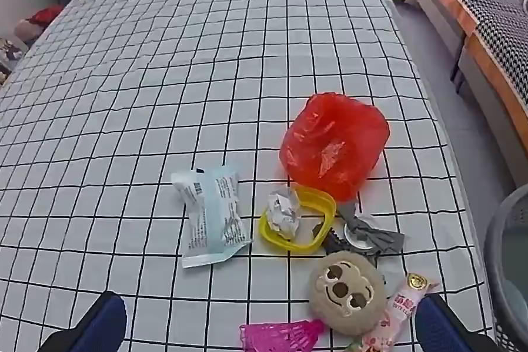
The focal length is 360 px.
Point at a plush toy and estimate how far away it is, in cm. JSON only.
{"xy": [347, 290], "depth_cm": 29.4}
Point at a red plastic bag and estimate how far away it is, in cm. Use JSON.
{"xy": [334, 141], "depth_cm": 36.0}
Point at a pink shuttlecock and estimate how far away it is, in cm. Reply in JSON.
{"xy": [276, 348], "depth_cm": 27.9}
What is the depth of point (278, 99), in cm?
48.7
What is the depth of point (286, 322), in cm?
32.3
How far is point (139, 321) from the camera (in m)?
0.329
